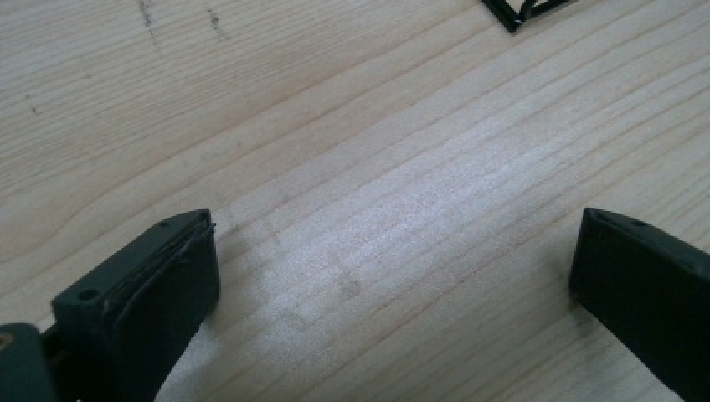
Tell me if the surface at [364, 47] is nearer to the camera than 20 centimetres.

Yes.

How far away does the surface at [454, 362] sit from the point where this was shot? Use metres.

0.093 metres.

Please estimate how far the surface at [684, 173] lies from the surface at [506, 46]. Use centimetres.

6.6 centimetres.

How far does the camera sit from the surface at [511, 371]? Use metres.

0.092 metres.

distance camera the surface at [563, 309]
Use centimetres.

9.6 centimetres.

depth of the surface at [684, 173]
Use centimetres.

10.8 centimetres.

